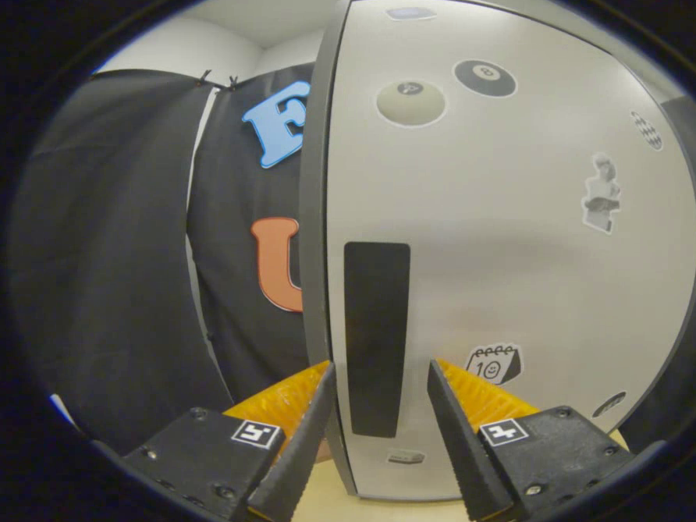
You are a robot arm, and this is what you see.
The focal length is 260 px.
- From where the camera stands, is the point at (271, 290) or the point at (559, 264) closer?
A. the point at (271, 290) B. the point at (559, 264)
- B
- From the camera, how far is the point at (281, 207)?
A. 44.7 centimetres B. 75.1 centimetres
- B
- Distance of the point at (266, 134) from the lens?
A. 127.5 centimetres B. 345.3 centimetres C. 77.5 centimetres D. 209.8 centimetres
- C
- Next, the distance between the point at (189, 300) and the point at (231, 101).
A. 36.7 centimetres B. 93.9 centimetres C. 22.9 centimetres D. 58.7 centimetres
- B
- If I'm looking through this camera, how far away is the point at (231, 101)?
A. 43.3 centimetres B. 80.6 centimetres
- B
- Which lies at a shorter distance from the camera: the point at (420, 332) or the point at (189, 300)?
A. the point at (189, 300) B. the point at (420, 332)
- B
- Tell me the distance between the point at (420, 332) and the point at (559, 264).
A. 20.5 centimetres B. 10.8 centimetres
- B
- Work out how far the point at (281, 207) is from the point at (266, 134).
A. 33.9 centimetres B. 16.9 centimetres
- A
